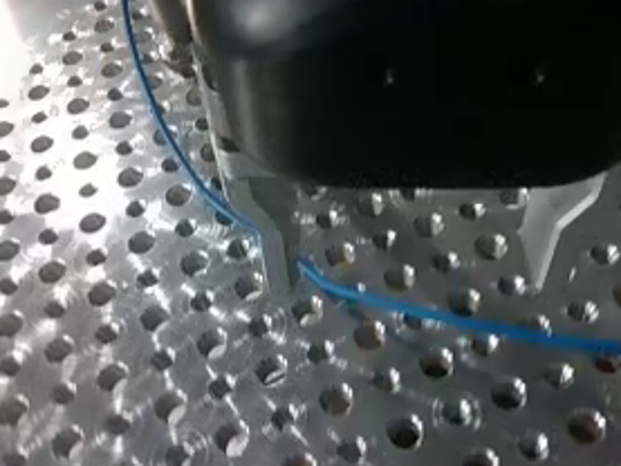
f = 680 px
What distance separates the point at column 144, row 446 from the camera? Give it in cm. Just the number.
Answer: 18.3
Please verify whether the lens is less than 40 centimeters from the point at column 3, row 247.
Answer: Yes.
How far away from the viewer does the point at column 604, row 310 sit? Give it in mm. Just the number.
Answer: 180
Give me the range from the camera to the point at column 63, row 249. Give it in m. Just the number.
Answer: 0.224
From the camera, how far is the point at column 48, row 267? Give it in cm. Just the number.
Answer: 22.1
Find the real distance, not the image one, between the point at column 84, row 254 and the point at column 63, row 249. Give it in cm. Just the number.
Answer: 0.7
